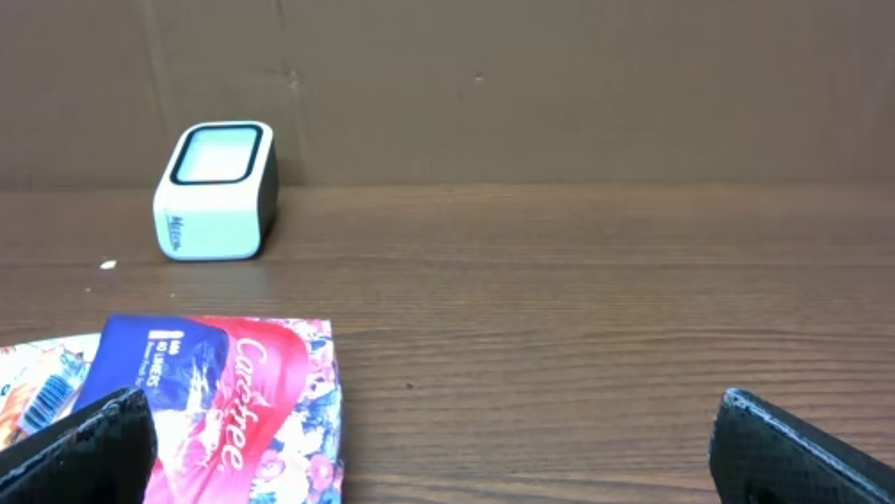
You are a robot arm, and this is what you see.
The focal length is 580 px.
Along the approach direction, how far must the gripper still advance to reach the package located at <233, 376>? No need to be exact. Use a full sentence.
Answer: Ignoring sideways offset, the package located at <233, 376> is ahead of the fingertips along the gripper's axis by 6 in.
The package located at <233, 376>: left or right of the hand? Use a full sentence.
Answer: Measured against the claw, the package located at <233, 376> lies left.
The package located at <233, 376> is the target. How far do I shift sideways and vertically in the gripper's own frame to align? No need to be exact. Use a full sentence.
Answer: The sideways and vertical offset from the gripper's axis to the package located at <233, 376> is 4 in left and 5 in down.
